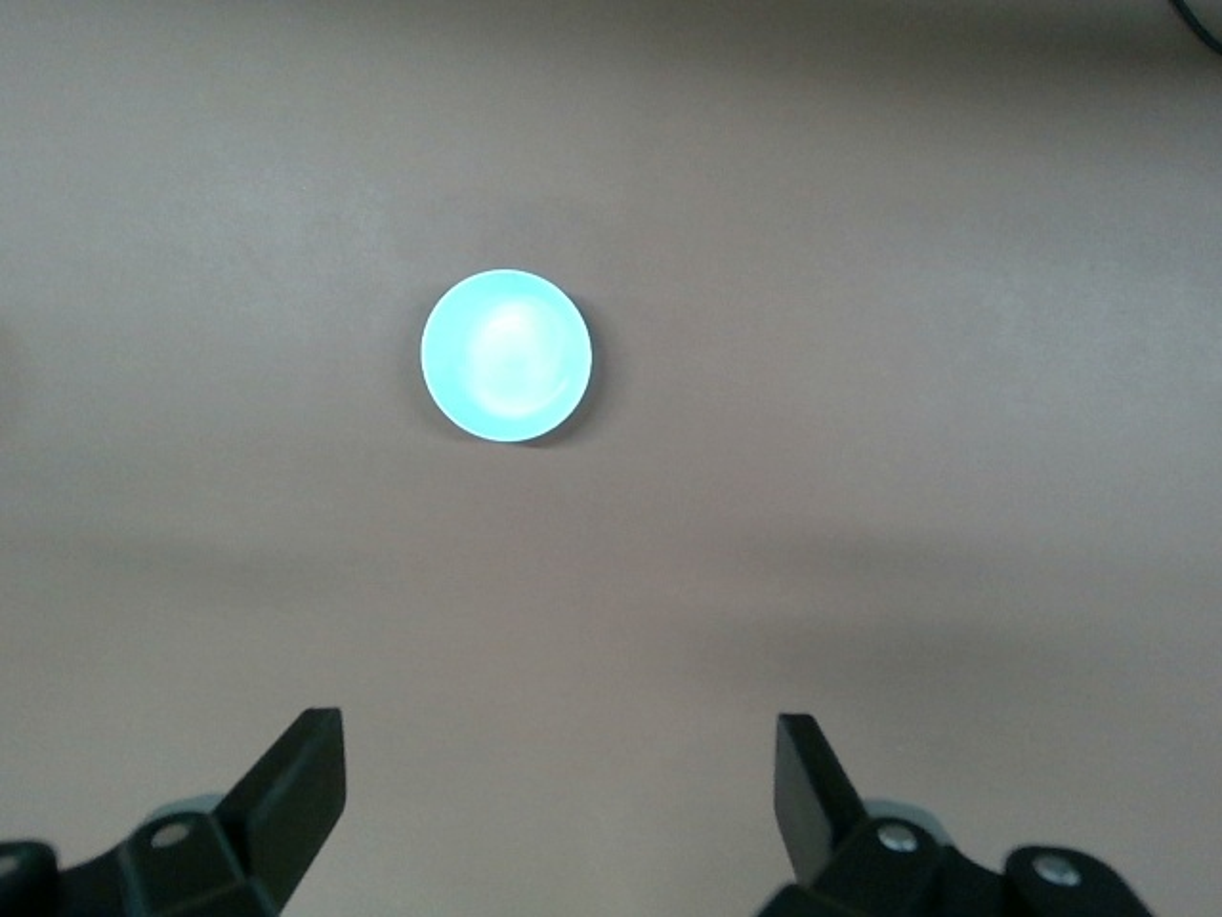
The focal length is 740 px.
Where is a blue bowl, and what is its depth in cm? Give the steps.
Position in the image: (508, 356)
Endpoints: (506, 270), (506, 442)
Apparent size = 442 - 270 = 172 px
Physical size ≈ 12.5 cm
Distance = focal length * physical size / apparent size = 740 * 12.5 / 172 = 53.8 cm
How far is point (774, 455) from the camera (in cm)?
57.6
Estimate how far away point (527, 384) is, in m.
0.561
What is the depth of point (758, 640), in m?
0.596
